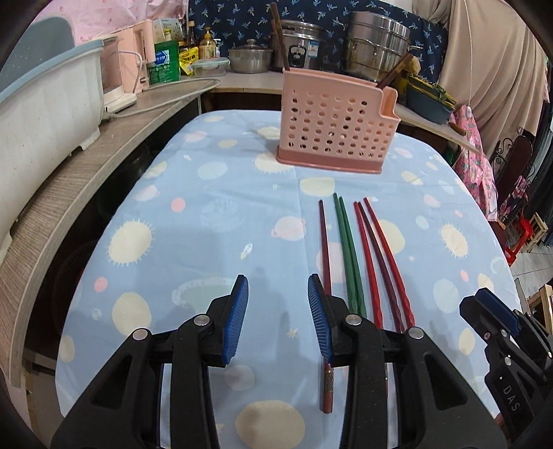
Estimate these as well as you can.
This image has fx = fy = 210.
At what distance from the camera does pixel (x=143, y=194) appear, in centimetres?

About 26.4 centimetres

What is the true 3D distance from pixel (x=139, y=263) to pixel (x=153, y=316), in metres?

About 0.066 metres

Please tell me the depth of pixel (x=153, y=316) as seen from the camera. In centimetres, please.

About 16.2 centimetres

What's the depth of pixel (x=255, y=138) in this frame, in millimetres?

About 381 millimetres

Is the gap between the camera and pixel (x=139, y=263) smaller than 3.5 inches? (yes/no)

No

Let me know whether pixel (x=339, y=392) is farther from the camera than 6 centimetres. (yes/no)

Yes

